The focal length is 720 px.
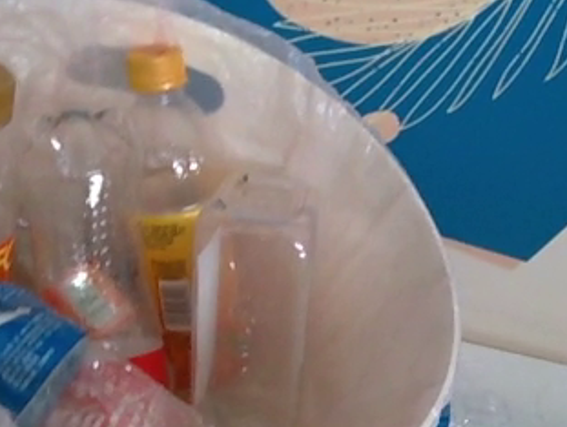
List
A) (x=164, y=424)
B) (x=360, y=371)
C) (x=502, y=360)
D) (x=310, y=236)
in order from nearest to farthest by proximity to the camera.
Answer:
1. (x=164, y=424)
2. (x=310, y=236)
3. (x=360, y=371)
4. (x=502, y=360)

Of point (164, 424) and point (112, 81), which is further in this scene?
point (112, 81)

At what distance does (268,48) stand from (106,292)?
0.514 feet

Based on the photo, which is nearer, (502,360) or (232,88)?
(232,88)

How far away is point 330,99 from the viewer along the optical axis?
1.286 feet

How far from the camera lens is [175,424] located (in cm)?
28.3

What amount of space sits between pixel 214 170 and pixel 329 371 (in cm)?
13.0

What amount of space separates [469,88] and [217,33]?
23.7 cm

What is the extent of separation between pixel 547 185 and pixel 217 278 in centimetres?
38.7

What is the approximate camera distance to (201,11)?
37.9 centimetres

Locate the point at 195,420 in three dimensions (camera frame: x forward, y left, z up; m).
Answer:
(0.287, 0.036, -0.084)

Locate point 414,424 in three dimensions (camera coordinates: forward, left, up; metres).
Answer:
(0.270, -0.049, -0.080)

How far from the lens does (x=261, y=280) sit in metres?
0.343

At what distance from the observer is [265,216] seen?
331 mm

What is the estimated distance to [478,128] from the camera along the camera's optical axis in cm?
57.3

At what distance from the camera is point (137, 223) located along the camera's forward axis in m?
0.388

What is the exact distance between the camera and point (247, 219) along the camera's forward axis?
0.326 meters

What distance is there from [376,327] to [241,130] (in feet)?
0.454

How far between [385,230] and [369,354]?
0.065 m

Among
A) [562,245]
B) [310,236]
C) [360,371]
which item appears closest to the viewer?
[310,236]

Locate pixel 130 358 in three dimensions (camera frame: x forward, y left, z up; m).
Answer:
(0.331, 0.072, -0.068)

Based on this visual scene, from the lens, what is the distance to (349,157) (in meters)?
0.392

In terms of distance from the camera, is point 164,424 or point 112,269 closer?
point 164,424
